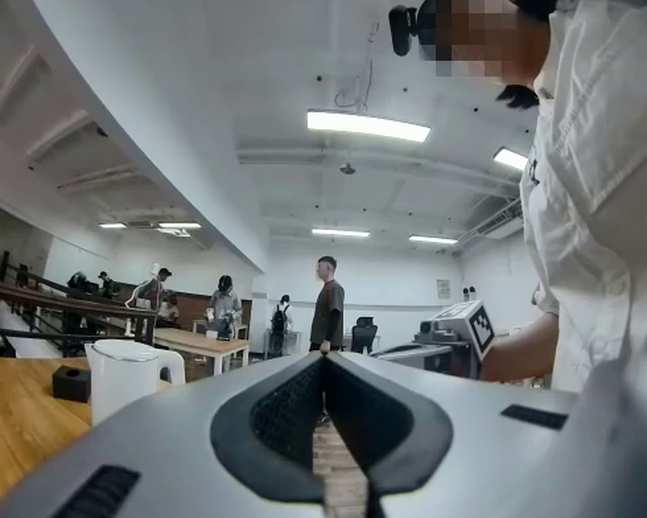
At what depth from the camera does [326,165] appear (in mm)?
2954

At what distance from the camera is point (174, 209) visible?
4.21 meters

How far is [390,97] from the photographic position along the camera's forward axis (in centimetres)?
205.4

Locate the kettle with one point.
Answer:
[127,377]

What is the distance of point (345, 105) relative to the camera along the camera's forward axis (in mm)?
2213

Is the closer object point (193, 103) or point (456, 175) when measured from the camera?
point (193, 103)

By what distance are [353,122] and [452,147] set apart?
6.704 ft

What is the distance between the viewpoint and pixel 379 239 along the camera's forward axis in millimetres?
5183

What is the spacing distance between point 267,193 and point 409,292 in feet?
14.45

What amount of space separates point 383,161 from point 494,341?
10.854 feet

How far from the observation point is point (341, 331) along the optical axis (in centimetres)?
203.2

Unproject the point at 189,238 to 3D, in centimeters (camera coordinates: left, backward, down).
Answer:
(397.5, -522.1, -60.4)

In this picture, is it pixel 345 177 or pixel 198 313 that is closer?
pixel 345 177

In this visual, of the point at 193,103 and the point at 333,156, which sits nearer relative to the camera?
the point at 193,103

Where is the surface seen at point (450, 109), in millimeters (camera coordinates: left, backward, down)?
(-1726, -2042, -2004)

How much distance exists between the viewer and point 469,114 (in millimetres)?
2035

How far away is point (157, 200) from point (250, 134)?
3209mm

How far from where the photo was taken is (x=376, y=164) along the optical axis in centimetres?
296.4
